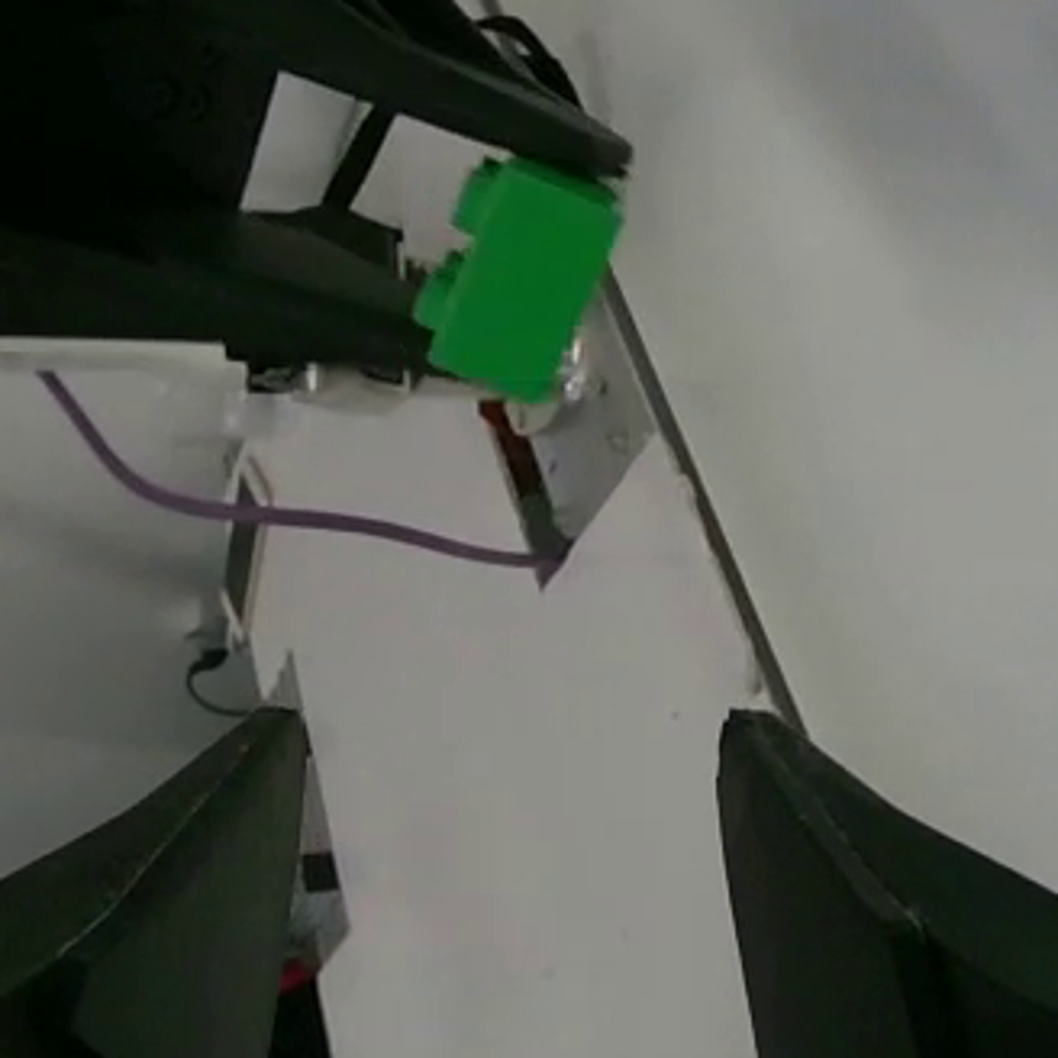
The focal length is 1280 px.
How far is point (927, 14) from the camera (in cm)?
42.0
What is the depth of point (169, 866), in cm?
9.6
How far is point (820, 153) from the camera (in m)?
0.47
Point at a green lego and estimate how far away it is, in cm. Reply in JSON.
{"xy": [520, 272], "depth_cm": 18.8}
